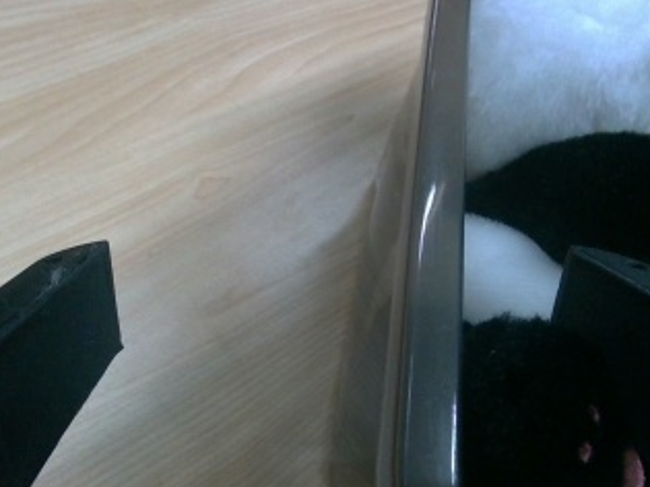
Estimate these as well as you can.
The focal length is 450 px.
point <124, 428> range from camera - 170 mm
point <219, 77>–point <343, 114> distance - 79 mm
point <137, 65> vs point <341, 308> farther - point <137, 65>
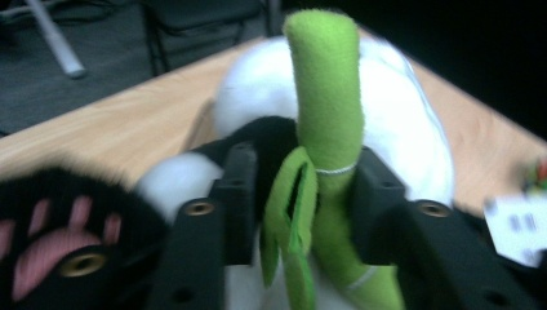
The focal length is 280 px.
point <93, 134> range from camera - 353 mm
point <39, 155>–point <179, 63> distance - 1114 mm
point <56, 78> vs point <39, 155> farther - point <56, 78>
